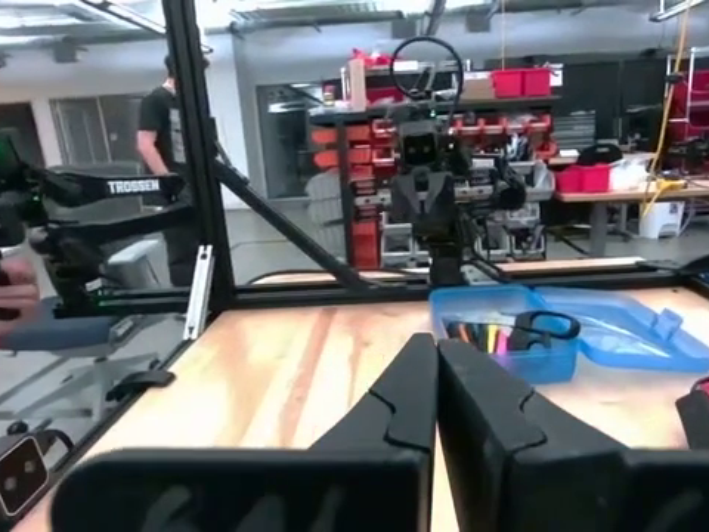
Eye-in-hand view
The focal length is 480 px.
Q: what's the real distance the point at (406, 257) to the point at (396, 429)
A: roughly 2.27 metres
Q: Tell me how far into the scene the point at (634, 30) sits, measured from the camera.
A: roughly 4.36 metres
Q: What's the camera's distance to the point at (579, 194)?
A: roughly 2.15 metres
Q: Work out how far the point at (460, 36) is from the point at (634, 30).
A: roughly 1.66 metres
